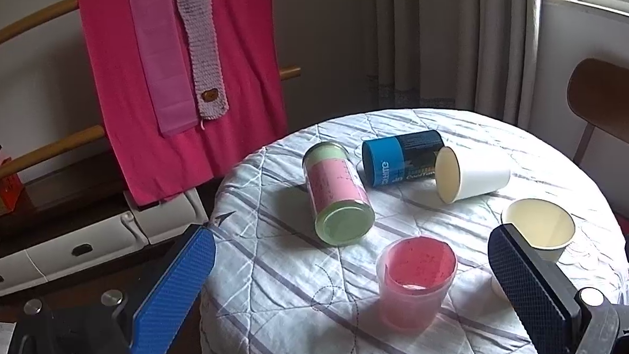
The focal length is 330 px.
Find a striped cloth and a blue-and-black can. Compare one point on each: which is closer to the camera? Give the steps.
Striped cloth: at (298, 345), depth ≈ 24.4 cm
Blue-and-black can: at (405, 157), depth ≈ 42.7 cm
Depths: 24.4 < 42.7
Answer: striped cloth
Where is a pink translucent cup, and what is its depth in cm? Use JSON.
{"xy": [417, 270], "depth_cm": 28.9}
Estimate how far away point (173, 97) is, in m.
1.004
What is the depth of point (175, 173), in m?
1.075
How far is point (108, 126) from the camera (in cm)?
89.5
